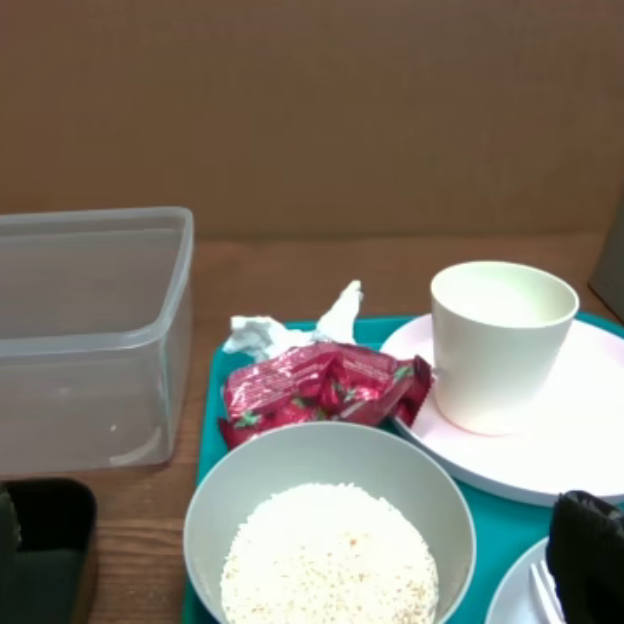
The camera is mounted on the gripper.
Is the small bowl at pixel (330, 453) sitting left or right of the cup in the photo?
A: left B: right
A: left
In screen terms, is the cup up or down from the small bowl at pixel (330, 453)?
A: up B: down
A: up
